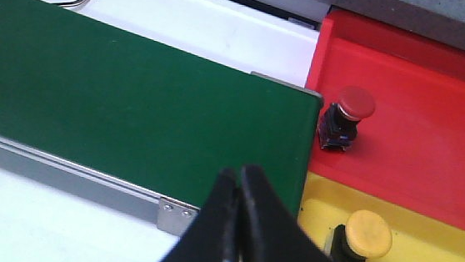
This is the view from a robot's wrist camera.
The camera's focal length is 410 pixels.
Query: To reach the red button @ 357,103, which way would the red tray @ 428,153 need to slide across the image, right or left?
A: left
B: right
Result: A
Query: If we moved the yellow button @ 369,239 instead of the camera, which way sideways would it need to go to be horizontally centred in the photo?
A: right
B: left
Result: B
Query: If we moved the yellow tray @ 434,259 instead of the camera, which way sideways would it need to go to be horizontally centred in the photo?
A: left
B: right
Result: A
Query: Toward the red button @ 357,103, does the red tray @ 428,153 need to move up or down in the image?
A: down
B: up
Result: B
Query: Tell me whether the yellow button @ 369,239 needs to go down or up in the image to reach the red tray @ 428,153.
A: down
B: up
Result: B
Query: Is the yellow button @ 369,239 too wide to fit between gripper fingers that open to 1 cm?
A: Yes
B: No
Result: A
